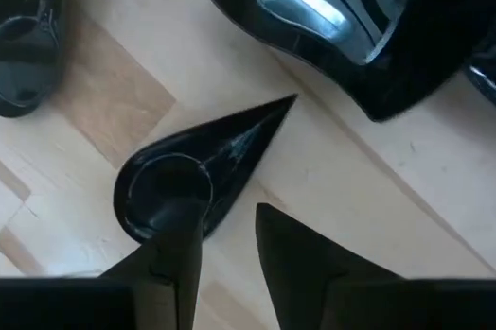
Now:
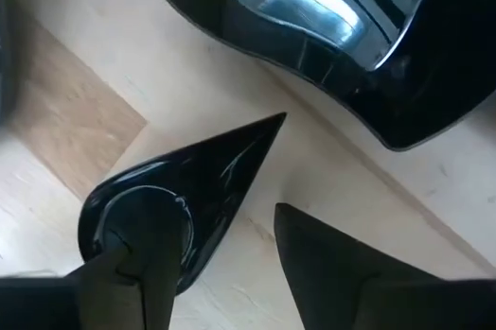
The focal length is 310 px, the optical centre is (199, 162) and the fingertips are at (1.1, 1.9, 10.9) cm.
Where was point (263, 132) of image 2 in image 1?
[273, 112]
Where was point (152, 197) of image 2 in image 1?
[180, 163]
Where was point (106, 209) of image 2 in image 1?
[139, 173]
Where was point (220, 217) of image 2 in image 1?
[234, 183]
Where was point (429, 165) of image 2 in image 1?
[400, 141]
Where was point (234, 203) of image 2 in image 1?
[246, 173]
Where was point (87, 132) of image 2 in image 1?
[123, 108]
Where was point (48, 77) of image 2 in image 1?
[91, 59]
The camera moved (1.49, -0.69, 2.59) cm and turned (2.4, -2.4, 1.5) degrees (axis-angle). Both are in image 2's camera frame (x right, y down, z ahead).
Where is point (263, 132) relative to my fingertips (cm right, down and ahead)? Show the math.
In image 1: (273, 112)
Lens distortion: small
With the camera's turn undone = (273, 112) rotated by (-2.4, 2.4, -1.5) degrees = (285, 123)
Parallax in x = 285 - 263 = 22 px
Pixels from centre = 285 - 199 = 86 px
Depth = (focal length * move right - pixels from centre * move ahead) / parallax = (310 * 1.49 - 86 * 2.59) / 22 = (461.9 - 222.74) / 22 = 239.16 / 22 = 10.9 cm
Right of the camera = (x - centre x) * depth / focal length = (263 - 199) * 10.9 / 310 = 2.3 cm
Down from the camera = (y - centre y) * depth / focal length = (132 - 162) * 10.9 / 310 = -1.1 cm
From the fingertips = (right, down, depth) - fingertips = (2.3, -1.1, 10.9) - (1.1, 1.9, 10.9) = (1.2, -3.0, 0.0) cm
Would the fingertips close on that exact spot? no
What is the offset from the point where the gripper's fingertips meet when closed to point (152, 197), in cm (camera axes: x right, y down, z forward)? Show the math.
In image 1: (180, 163)
Lens distortion: small
With the camera's turn undone = (180, 163) rotated by (-2.4, 2.4, -1.5) degrees = (193, 176)
Parallax in x = 193 - 152 = 41 px
Pixels from centre = 193 - 199 = -6 px
Depth = (focal length * move right - pixels from centre * move ahead) / parallax = (310 * 1.49 - (-6) * 2.59) / 41 = (461.9 - (-15.54)) / 41 = 477.44 / 41 = 11.6 cm
Right of the camera = (x - centre x) * depth / focal length = (152 - 199) * 11.6 / 310 = -1.8 cm
Down from the camera = (y - centre y) * depth / focal length = (197 - 162) * 11.6 / 310 = 1.3 cm
From the fingertips = (right, down, depth) - fingertips = (-1.8, 1.3, 11.6) - (1.1, 1.9, 10.9) = (-2.9, -0.6, 0.7) cm
Would the fingertips close on that exact spot? maybe
